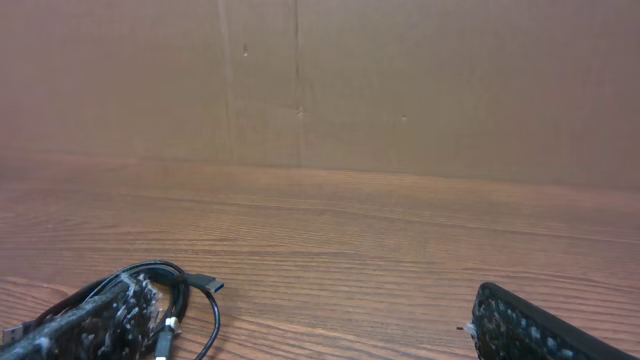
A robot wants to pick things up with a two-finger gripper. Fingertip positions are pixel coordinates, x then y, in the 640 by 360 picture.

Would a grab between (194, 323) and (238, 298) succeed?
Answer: Yes

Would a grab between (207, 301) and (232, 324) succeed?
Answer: No

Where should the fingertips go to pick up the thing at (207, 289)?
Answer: [[193, 317], [234, 299]]

